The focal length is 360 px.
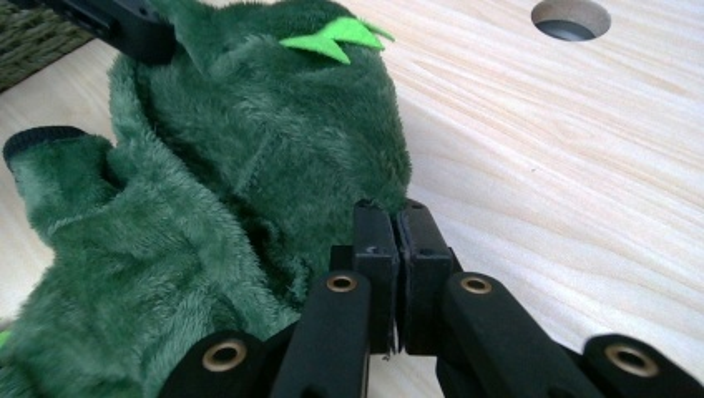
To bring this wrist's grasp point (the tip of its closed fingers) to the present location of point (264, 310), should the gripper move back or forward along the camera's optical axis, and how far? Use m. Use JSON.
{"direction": "back", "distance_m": 0.018}

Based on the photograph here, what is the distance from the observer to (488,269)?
16.5cm

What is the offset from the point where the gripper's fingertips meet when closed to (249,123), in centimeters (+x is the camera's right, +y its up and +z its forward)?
(-4.1, 3.0, 0.1)

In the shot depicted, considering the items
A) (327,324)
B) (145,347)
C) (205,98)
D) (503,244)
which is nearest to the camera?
(327,324)

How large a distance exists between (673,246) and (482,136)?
0.100m

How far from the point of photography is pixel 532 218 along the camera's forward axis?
6.90 inches

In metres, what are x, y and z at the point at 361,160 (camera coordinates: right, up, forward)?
(0.003, 0.011, 0.103)

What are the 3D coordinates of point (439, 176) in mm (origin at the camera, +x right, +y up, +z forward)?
(47, 12, 193)

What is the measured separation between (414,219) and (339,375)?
0.170 ft

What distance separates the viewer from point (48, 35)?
267mm

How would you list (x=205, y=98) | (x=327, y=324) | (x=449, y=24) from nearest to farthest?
1. (x=327, y=324)
2. (x=205, y=98)
3. (x=449, y=24)

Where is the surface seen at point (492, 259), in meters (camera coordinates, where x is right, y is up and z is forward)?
(0.065, -0.028, 0.167)

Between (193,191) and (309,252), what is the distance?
4.2cm

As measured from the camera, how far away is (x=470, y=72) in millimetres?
229

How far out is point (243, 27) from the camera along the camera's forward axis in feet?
0.375

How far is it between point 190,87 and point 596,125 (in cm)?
20.6

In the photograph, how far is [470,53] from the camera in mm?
237

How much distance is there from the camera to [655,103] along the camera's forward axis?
20.1 cm

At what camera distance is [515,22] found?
0.815 feet

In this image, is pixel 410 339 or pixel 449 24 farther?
pixel 449 24

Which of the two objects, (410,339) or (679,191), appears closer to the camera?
(410,339)

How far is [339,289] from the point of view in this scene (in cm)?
6.8

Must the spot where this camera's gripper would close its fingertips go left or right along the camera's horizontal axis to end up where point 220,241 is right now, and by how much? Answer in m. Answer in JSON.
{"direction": "left", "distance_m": 0.047}

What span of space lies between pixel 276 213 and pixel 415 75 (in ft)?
0.512

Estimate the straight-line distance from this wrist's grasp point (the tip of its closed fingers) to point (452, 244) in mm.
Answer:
74

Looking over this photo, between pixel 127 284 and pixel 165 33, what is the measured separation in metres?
0.083

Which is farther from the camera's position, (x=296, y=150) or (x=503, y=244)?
(x=503, y=244)
